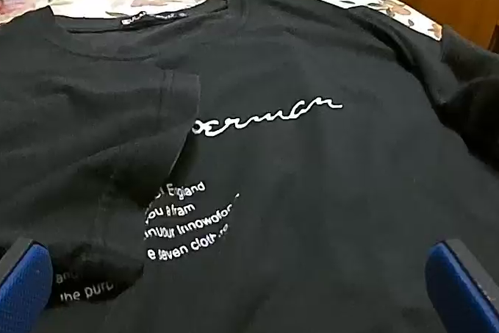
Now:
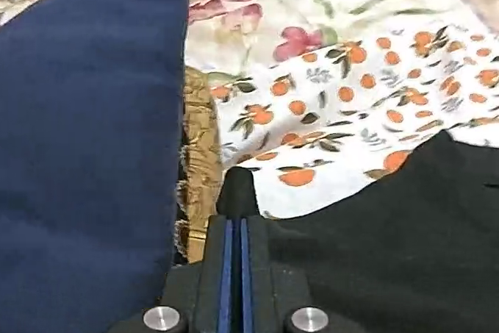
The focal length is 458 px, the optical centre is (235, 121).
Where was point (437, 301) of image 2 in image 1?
[1, 72]
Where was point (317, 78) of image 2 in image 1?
hidden
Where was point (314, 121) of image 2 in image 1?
hidden
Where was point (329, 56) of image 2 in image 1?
hidden
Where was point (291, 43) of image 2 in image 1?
hidden
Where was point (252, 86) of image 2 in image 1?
out of view
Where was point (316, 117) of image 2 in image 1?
hidden
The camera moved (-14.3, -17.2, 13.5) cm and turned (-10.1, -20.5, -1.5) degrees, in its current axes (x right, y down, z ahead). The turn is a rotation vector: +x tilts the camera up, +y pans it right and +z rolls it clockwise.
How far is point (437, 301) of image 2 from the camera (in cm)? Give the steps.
Same point in image 1: (1, 72)
Lens distortion: too large to triangulate
Depth: about 18.0 cm
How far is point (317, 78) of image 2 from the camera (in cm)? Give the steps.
Same point in image 1: hidden, so can't triangulate
Depth: about 55.6 cm
